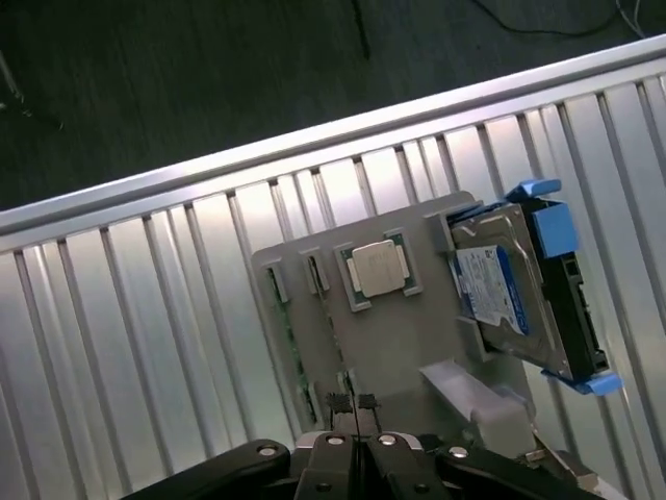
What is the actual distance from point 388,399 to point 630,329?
0.238m

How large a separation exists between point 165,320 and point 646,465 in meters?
0.462

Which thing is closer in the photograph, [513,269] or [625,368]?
[513,269]

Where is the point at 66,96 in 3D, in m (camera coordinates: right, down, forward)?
(-0.807, -0.480, 1.228)

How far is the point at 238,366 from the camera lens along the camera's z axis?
0.368 m

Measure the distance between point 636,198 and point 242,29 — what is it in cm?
122.0

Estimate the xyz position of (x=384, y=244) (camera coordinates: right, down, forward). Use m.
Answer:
(0.045, -0.009, 0.353)

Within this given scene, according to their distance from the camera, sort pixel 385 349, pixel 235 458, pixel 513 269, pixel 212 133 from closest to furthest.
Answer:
pixel 235 458 → pixel 513 269 → pixel 385 349 → pixel 212 133

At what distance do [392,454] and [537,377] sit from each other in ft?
1.086

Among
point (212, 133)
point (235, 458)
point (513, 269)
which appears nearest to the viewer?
point (235, 458)

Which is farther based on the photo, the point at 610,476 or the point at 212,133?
the point at 212,133

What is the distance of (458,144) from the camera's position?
0.380m

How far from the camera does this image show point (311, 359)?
0.361 metres

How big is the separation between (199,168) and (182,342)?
0.158 m

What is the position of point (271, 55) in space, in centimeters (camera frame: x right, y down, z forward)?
(-18.8, -61.1, 125.2)

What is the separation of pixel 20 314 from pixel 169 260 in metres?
0.141

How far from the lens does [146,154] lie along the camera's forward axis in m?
1.219

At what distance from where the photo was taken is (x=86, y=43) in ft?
4.077

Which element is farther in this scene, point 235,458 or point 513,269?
point 513,269

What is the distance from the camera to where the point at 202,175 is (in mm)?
375

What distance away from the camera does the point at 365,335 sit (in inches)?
14.27

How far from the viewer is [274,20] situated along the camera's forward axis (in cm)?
126.0

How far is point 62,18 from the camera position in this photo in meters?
1.248
